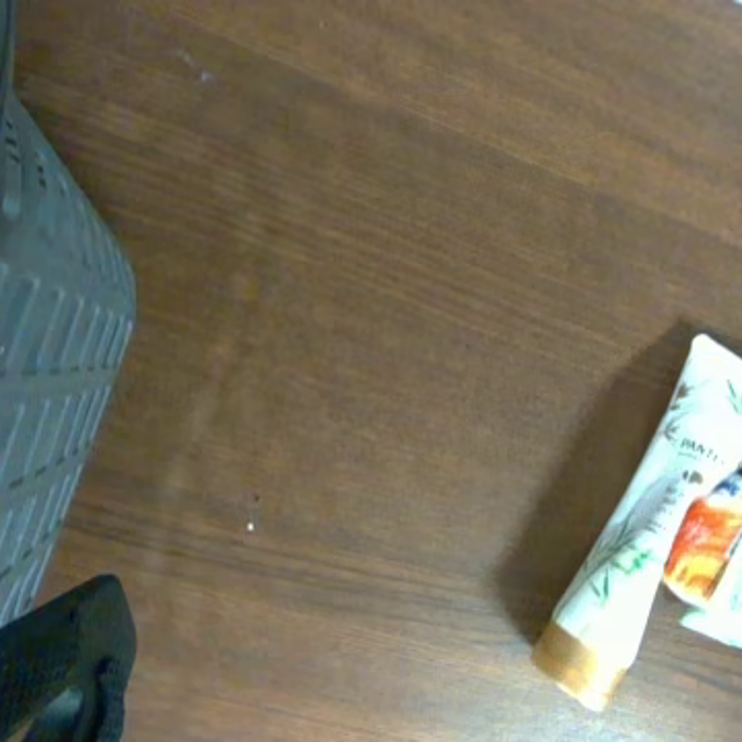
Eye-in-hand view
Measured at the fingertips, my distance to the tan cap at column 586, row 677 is 29.7 centimetres.
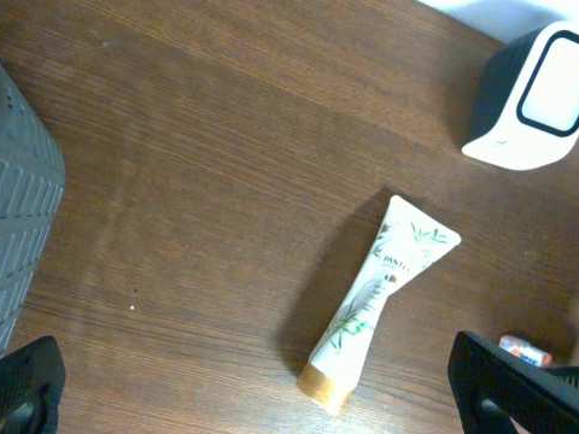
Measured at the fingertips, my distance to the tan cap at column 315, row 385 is 29.2 centimetres.
